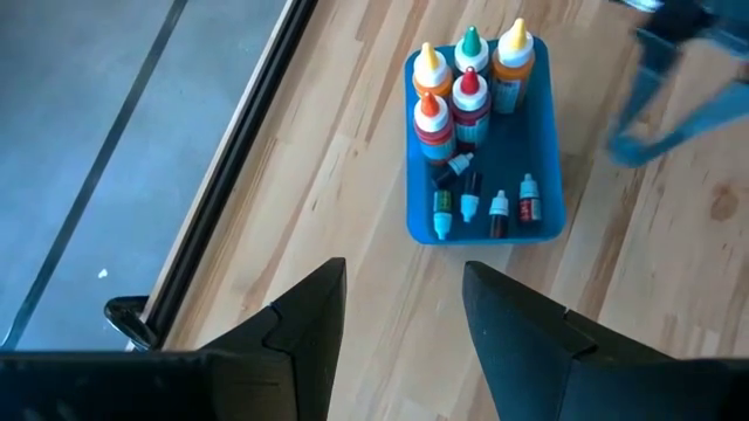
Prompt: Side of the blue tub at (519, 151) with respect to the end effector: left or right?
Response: right

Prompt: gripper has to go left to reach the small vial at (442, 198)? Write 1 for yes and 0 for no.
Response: 0

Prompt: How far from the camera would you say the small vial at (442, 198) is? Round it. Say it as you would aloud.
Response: fifteen inches

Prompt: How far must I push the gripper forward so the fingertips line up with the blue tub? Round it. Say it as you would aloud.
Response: eleven inches

